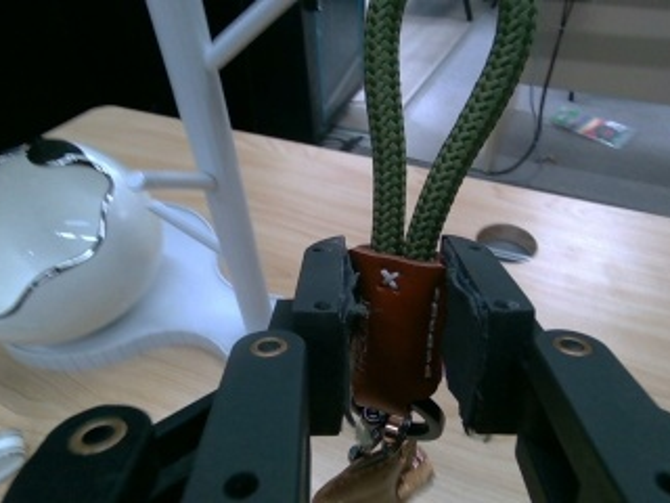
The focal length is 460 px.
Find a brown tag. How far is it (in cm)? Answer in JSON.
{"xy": [396, 336], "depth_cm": 9.1}
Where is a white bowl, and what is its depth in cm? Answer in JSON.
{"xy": [42, 246], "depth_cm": 32.7}
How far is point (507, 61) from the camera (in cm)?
8.0
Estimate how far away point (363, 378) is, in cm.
9.5
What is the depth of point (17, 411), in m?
0.28
